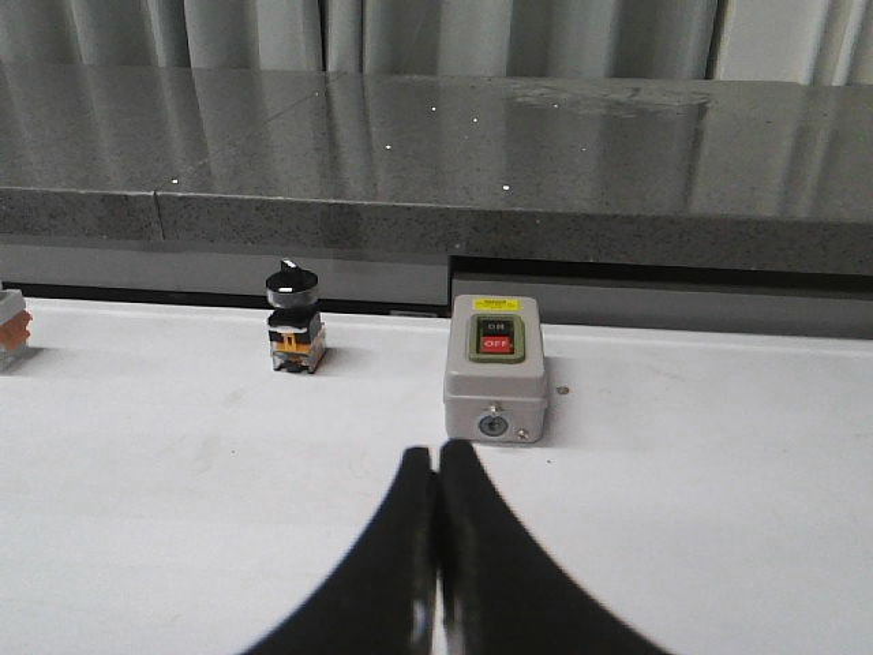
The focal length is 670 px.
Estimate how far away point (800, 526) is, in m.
0.344
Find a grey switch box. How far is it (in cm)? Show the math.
Position in the image: (498, 370)
Edges: (446, 367), (546, 372)
Span in the image = sqrt((546 - 446)^2 + (372 - 367)^2) = 100 px
Real span ≈ 5.6 cm
Depth = focal length * real span / span in the image = 670 * 5.6 / 100 = 37.5 cm
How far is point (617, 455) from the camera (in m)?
0.393
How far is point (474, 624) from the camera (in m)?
0.065
